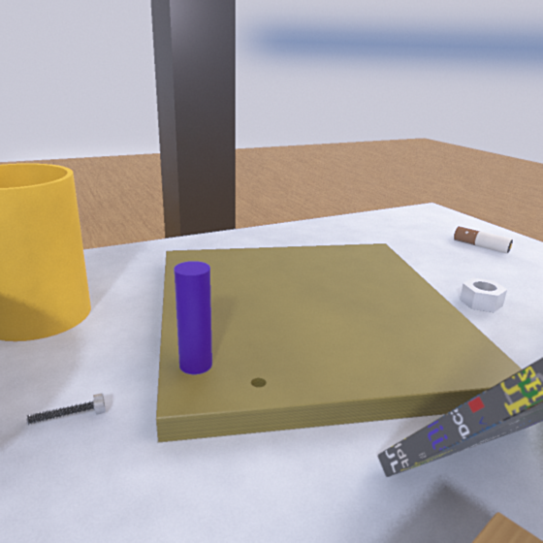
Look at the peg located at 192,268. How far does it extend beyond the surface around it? approximately 5.4 centimeters
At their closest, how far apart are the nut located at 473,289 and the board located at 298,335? approximately 2.5 centimeters
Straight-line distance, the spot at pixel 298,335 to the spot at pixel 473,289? approximately 14.4 centimeters
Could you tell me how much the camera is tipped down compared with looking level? approximately 24°
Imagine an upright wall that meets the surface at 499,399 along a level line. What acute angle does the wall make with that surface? approximately 0°
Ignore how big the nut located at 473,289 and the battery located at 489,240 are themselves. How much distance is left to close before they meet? approximately 10.0 centimeters
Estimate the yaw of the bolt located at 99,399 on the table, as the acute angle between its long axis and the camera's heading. approximately 66°
